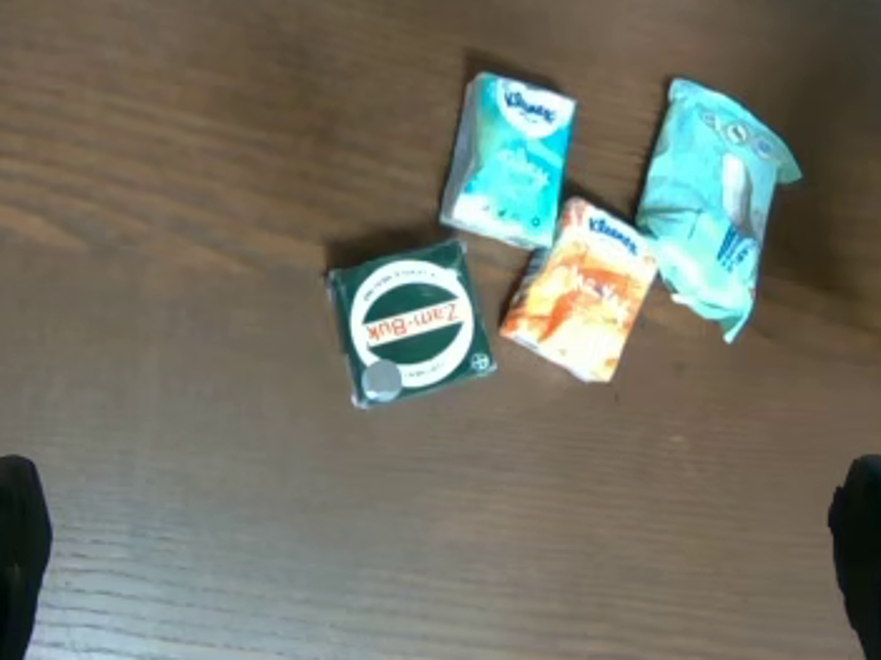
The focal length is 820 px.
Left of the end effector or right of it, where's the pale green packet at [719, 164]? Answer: right
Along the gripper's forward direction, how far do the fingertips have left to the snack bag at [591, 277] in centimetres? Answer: ~25.8 cm
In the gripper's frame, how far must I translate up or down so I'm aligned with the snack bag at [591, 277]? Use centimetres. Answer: down 12.0 cm
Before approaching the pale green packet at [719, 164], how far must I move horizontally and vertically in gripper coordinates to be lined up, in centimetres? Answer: right 14.1 cm; down 8.2 cm
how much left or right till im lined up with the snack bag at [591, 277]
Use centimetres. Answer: right 7.2 cm
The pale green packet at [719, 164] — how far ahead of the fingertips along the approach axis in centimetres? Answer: ~30.4 cm
